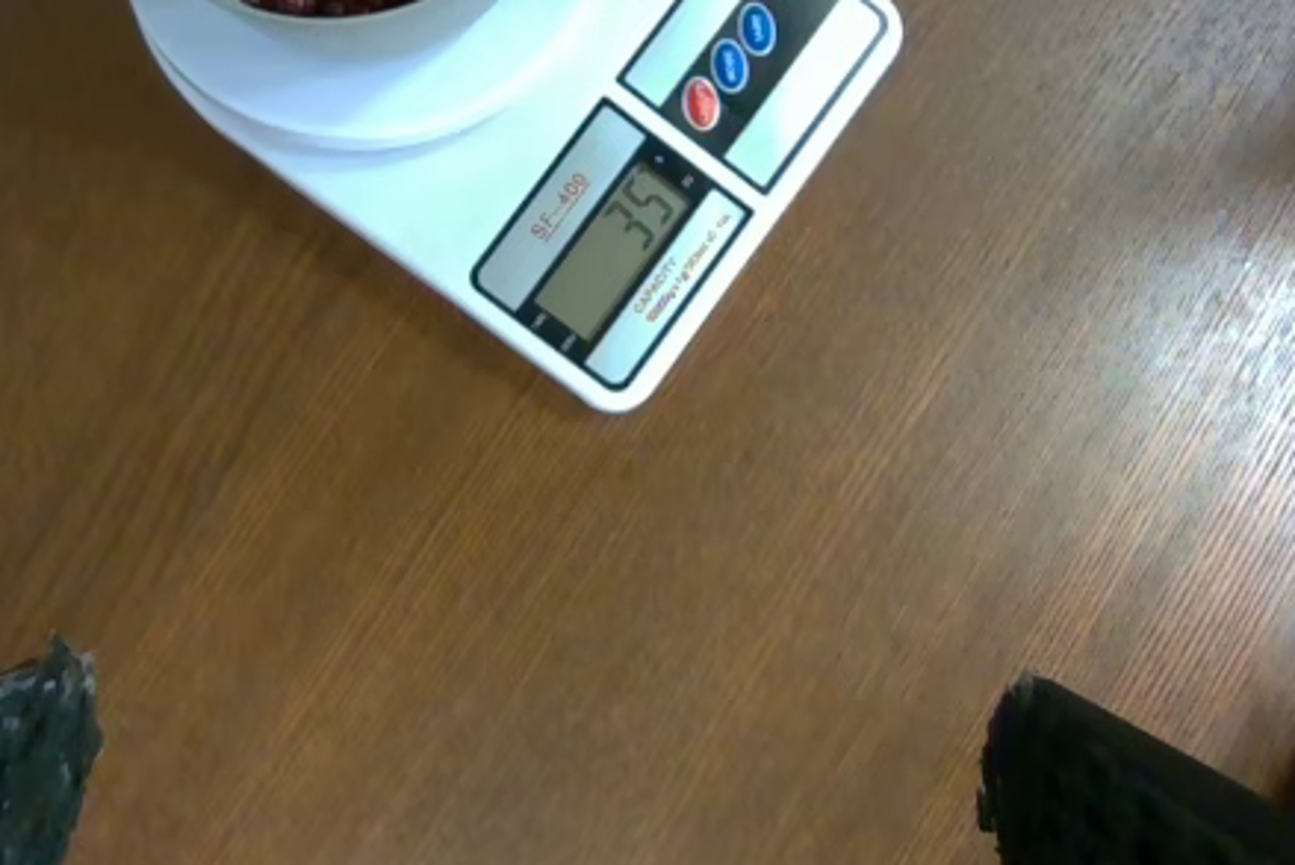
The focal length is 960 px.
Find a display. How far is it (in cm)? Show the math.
Location: (623, 237)
Opposite edges: (561, 323), (666, 180)
Size in pixels = sqrt((666 - 561)^2 + (323 - 180)^2) = 177 px
Real size: about 5.2 cm
Distance = focal length * real size / size in pixels = 960 * 5.2 / 177 = 28.2 cm
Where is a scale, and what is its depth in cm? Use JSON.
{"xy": [564, 154], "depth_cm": 28.0}
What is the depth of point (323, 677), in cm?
28.6
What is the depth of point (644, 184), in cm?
28.2
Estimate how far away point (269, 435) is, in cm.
29.4
